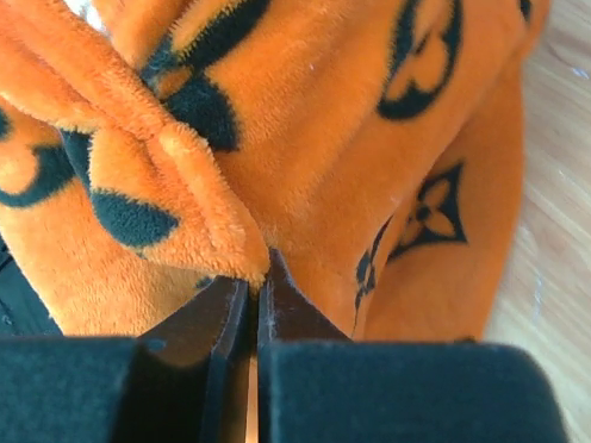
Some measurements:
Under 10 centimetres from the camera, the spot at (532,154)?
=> No
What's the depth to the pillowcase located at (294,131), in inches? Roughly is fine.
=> Looks like 6 inches.
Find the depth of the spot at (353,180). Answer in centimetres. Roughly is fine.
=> Around 17 centimetres.
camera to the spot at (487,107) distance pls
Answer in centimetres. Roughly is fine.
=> Estimated at 29 centimetres.
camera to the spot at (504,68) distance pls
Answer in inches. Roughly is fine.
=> It's 11 inches away.
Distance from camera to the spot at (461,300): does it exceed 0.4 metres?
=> No
